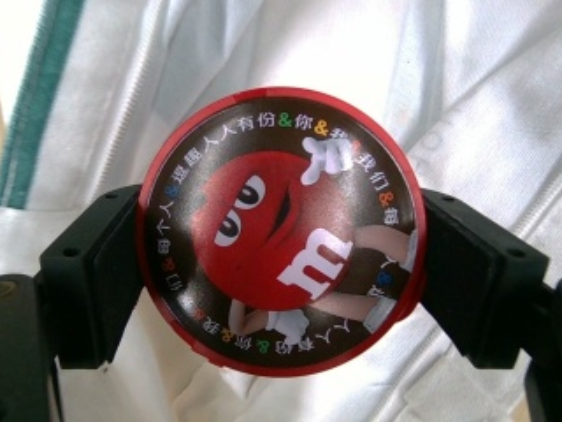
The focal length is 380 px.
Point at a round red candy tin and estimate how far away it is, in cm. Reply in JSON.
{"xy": [280, 215], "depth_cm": 7.6}
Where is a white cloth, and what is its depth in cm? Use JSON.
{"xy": [485, 78], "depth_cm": 15.6}
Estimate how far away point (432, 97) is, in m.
0.175
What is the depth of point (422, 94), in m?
0.180
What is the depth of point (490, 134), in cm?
15.5
